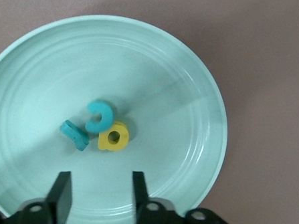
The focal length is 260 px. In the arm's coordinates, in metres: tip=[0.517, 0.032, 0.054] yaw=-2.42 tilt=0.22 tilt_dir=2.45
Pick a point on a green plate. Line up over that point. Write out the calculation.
Green plate: at (22, 85)
Where the gripper would land: (102, 146)
Error right in the picture ≈ -0.059 m
Error up in the picture ≈ 0.051 m
Picture right, in the arm's axes = (cos(yaw), sin(yaw)) = (cos(-2.42), sin(-2.42)) = (-0.751, -0.661)
Picture up, in the arm's axes = (-sin(yaw), cos(yaw)) = (0.661, -0.751)
Move = error right × picture right + error up × picture up = -0.059 × (-0.751, -0.661) + 0.051 × (0.661, -0.751) = (0.078, 0.001) m
Goal = tip + move = (0.517, 0.032) + (0.078, 0.001) = (0.595, 0.033) m
Length of the move = √(0.078² + 0.001²) = 0.078 m
Lined up before the move (within 0.02 m)? 0.078 ≥ 0.02, so no
